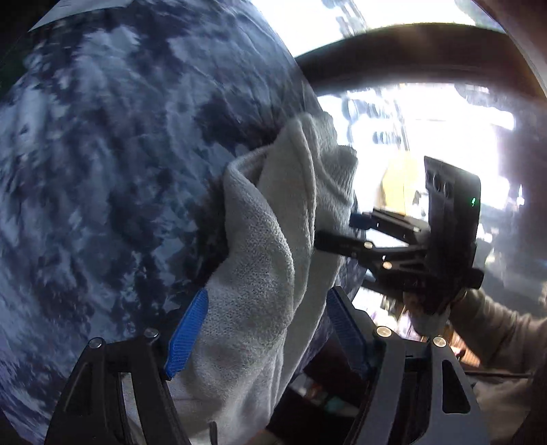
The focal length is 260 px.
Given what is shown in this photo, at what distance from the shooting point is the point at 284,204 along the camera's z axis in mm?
160

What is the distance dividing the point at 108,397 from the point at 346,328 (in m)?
0.08

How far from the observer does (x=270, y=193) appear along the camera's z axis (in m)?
0.16

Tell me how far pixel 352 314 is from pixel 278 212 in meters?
0.09

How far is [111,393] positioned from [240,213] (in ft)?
0.38

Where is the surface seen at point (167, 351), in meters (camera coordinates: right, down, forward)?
(-0.033, 0.037, 0.066)

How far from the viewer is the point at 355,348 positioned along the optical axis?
0.07 m

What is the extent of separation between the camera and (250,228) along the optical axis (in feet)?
0.47

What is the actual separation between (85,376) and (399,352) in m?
0.10

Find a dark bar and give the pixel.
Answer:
(410,51)

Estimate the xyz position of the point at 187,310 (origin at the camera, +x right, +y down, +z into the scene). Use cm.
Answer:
(-3.4, 3.0, 8.8)

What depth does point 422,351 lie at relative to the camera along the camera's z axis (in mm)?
65

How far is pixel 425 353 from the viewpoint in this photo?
0.06 meters

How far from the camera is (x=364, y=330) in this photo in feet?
0.25

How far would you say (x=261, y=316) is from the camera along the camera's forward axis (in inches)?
5.29
